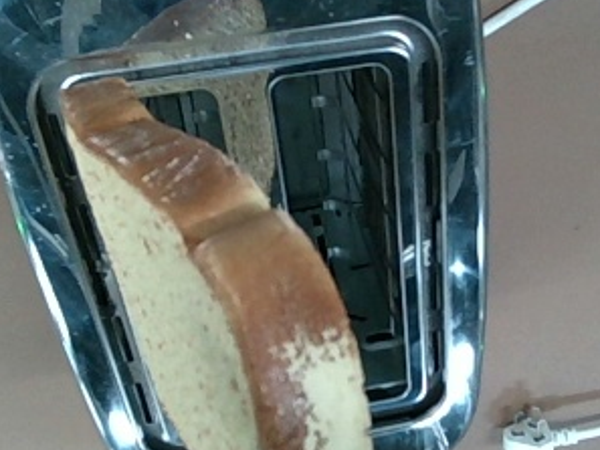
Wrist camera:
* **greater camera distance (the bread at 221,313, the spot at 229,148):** spot at 229,148
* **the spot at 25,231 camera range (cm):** 25.4
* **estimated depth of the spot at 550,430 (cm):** 57.2
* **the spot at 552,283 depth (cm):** 51.6
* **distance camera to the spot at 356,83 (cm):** 30.1
